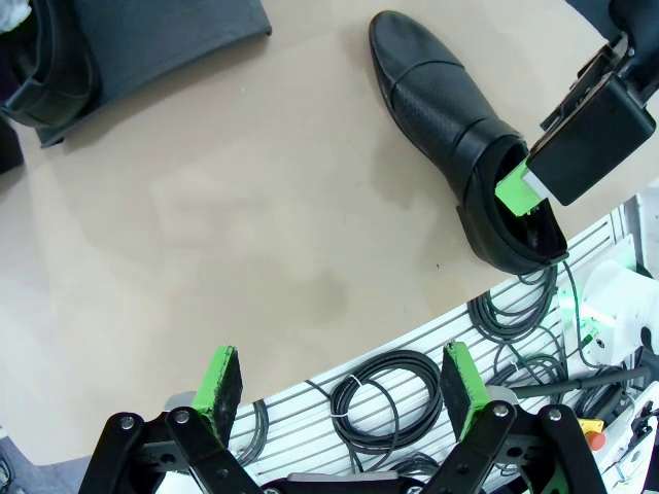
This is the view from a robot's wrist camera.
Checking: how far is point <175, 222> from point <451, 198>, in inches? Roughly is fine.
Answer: Straight line: 10 inches.
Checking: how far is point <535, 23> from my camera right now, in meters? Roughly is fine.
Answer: 0.34 meters.
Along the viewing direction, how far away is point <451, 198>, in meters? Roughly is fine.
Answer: Maybe 0.35 meters.
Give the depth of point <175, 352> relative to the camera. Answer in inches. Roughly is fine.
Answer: It's about 13 inches away.
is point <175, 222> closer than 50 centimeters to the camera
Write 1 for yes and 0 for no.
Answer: 1
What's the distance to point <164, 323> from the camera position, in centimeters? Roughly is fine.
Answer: Somewhere near 33 centimeters.
